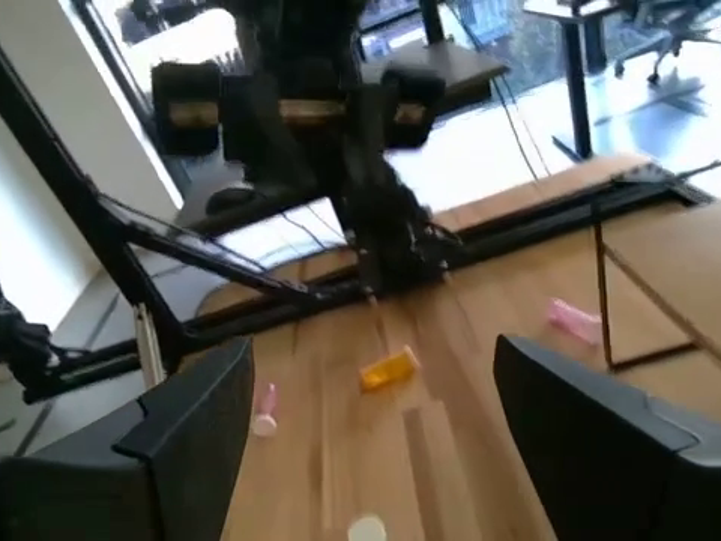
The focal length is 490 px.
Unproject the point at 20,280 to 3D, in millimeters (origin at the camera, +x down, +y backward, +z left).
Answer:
(59, -2776, 2027)

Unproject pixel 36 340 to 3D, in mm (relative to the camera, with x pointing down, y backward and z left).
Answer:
(107, -715, 495)

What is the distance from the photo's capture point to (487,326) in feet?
1.88

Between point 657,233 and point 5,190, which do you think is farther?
point 5,190

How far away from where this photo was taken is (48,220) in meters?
3.14

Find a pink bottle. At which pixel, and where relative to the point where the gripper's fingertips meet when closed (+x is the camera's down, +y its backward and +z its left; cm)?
[576, 316], offset (3.0, -42.2, -22.5)

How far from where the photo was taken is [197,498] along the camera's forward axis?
7.1 cm

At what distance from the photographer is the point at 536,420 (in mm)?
90

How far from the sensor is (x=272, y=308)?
736mm

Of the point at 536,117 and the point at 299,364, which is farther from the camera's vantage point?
the point at 536,117

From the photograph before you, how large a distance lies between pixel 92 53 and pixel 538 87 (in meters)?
2.81

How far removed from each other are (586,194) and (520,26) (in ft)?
9.54

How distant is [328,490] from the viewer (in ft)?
1.49

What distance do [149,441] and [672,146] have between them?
9.369 ft

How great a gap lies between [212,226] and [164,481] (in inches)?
39.36

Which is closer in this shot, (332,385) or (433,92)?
(433,92)

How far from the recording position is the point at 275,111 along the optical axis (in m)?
0.29

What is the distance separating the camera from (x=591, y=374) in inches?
3.39
